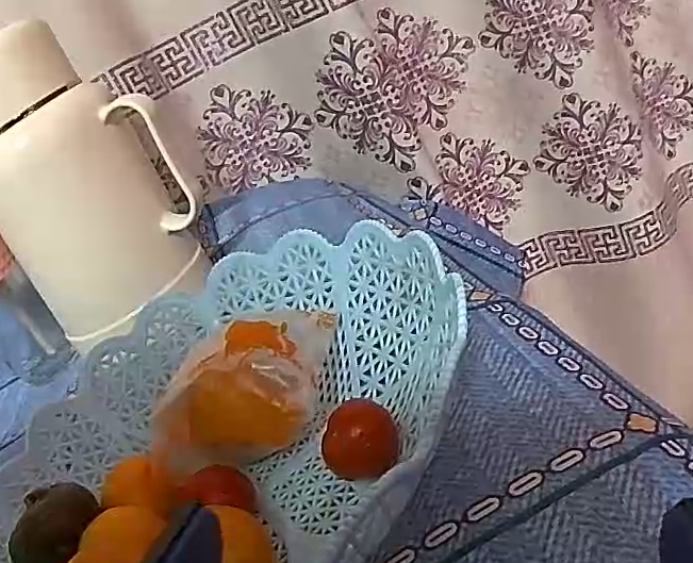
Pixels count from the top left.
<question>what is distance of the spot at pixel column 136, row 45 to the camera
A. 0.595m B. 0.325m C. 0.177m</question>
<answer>A</answer>
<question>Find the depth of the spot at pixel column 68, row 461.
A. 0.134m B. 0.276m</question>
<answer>B</answer>
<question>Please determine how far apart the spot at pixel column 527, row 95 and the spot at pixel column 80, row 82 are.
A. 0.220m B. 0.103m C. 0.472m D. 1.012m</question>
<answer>C</answer>
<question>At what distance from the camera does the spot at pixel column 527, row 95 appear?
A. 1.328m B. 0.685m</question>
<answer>B</answer>
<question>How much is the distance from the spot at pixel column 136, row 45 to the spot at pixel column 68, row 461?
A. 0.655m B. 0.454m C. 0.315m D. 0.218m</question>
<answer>B</answer>
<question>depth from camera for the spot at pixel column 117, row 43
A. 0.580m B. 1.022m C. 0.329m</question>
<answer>A</answer>
